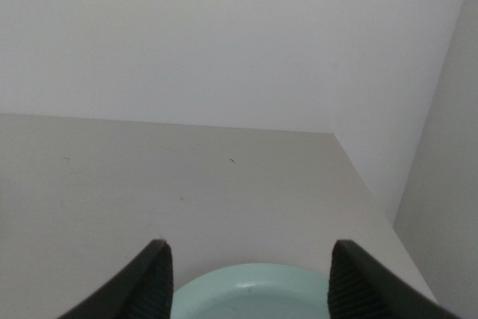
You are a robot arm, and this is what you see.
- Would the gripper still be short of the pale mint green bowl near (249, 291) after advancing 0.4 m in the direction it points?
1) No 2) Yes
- 1
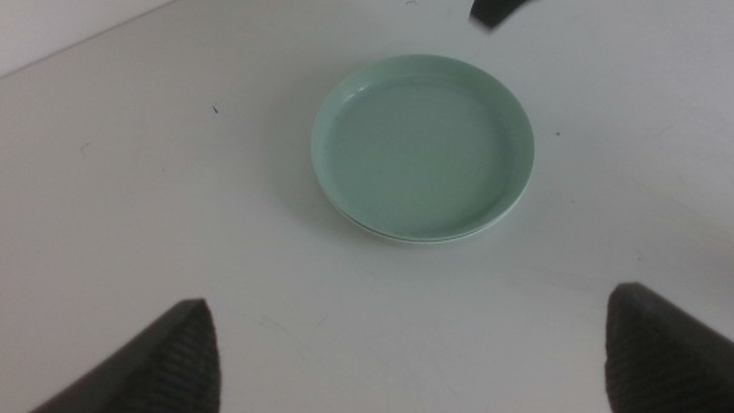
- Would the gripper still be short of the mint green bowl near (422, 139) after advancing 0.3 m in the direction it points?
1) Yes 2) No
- 1
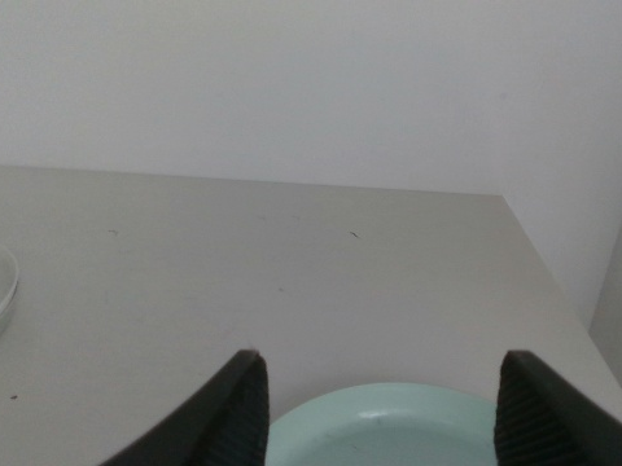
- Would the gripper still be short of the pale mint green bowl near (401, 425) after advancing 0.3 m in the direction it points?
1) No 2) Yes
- 1
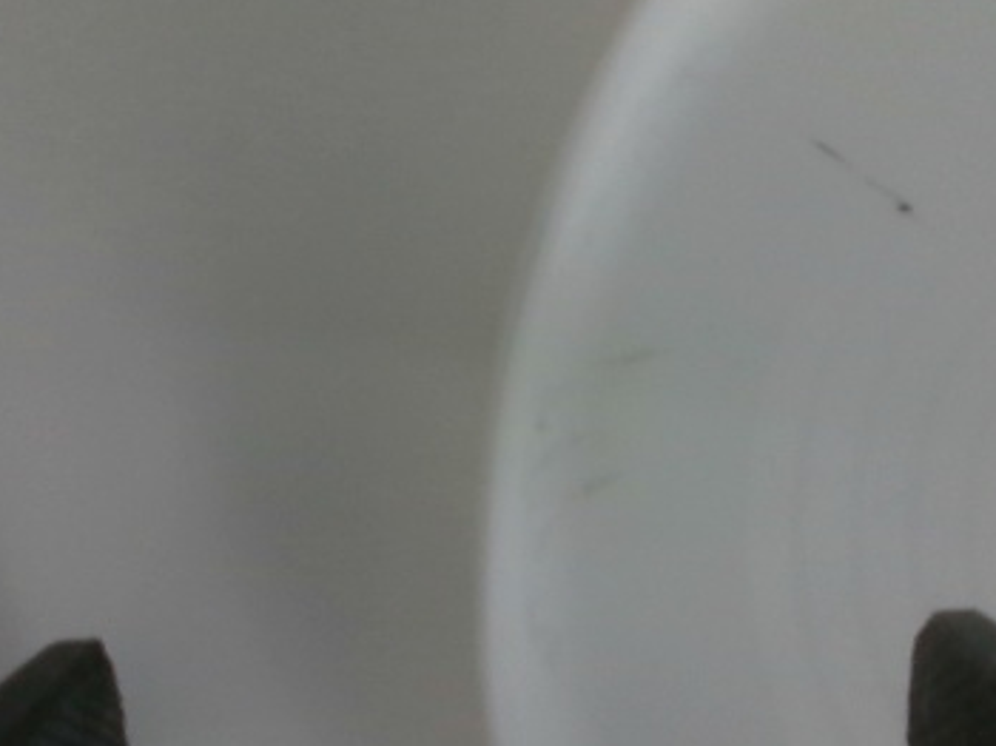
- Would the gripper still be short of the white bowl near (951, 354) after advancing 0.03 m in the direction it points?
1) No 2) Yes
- 2
